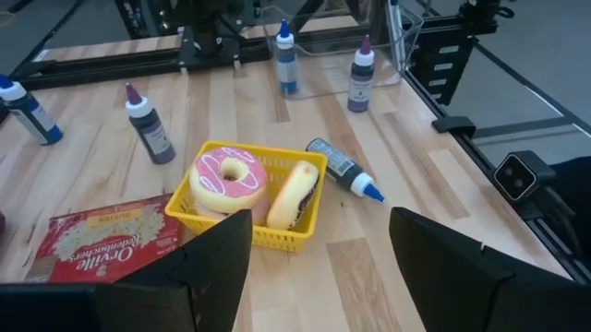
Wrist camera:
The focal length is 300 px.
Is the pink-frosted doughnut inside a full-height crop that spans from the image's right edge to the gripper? no
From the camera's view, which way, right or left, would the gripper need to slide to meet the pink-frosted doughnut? left
